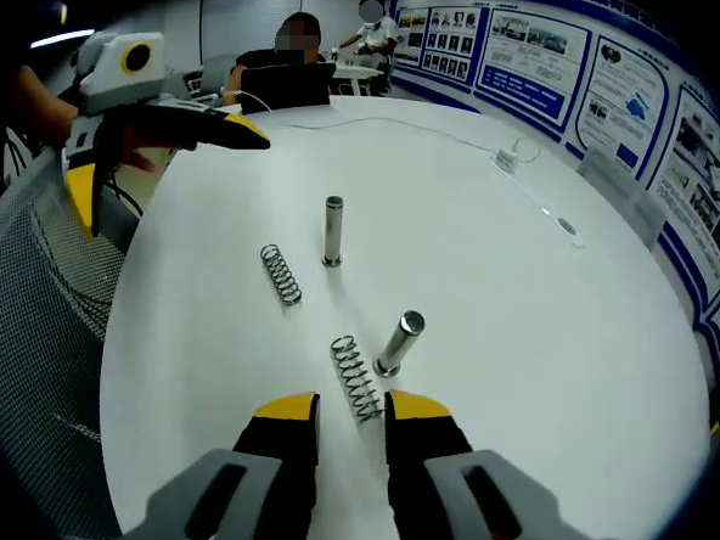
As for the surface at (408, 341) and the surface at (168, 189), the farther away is the surface at (168, 189).
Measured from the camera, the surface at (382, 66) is 1914 millimetres away.
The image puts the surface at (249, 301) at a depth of 171 millimetres.
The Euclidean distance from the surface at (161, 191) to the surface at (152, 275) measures 163 millimetres.
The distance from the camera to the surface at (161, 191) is 256 millimetres.
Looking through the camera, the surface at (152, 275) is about 171 millimetres away.
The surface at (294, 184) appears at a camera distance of 277 millimetres.
